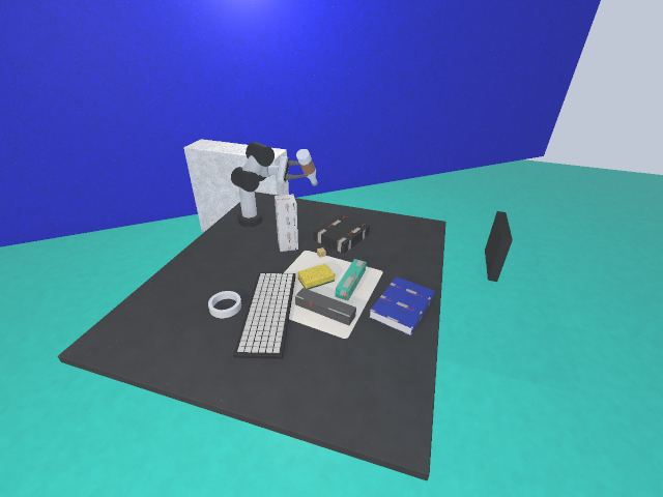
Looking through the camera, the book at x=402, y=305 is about 1.08 meters away.
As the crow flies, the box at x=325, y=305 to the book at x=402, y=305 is 0.24 meters.
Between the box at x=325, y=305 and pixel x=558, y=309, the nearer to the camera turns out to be the box at x=325, y=305.
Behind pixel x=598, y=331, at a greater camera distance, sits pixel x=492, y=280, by 0.40 meters.
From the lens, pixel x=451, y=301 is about 2.45 meters away.
